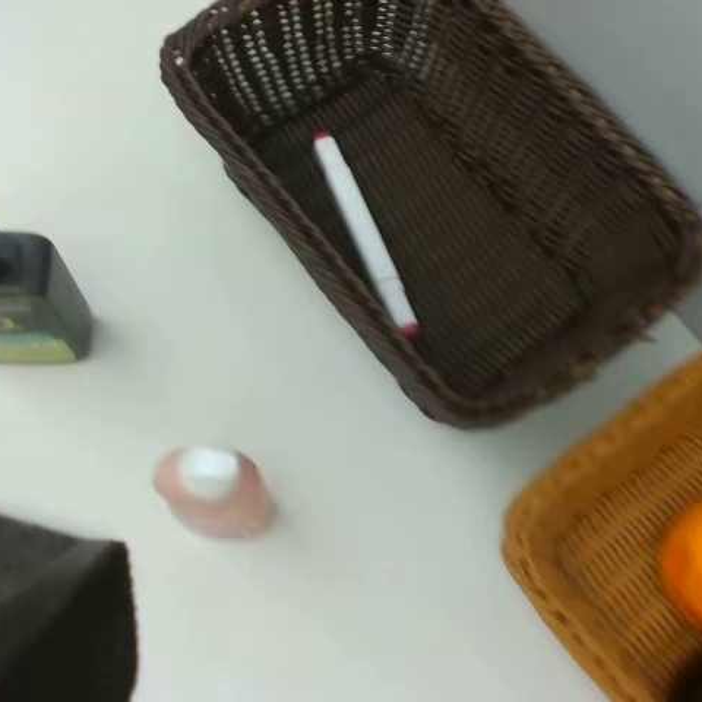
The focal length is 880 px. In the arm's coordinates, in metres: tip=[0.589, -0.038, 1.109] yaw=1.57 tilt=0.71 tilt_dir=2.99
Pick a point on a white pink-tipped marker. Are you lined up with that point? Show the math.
White pink-tipped marker: pixel (363, 228)
Spot straight below the gripper: (320, 628)
Gap right in the image ≈ 0.021 m
Gap up in the image ≈ 0.235 m
Image right, in the arm's axes = (cos(yaw), sin(yaw)) = (cos(1.57), sin(1.57)) = (0.001, 1.000)
Image up, in the arm's axes = (-sin(yaw), cos(yaw)) = (-1.000, 0.001)
Move = gap right · image right + gap up · image up = 0.021 · (0.001, 1.000) + 0.235 · (-1.000, 0.001) = (-0.235, 0.021) m
Target = tip + move = (0.589, -0.038) + (-0.235, 0.021) = (0.354, -0.017) m
Distance to move = √((-0.235)² + 0.021²) = 0.236 m
Lined up (within 0.02 m)? 0.236 ≥ 0.02, so no
